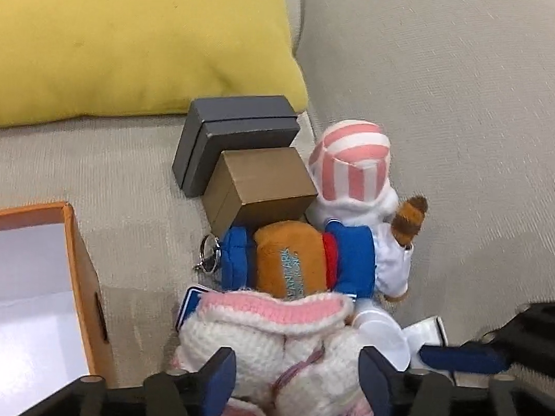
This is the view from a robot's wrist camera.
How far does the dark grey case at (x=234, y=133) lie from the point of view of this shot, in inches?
9.1 in
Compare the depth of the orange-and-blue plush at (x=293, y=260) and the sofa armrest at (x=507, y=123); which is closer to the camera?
the orange-and-blue plush
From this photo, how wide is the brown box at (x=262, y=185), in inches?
2.0 in
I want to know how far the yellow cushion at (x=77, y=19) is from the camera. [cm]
18.3 cm
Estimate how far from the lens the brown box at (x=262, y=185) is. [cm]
23.6 cm
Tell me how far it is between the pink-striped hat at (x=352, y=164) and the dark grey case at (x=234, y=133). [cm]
7.6 cm
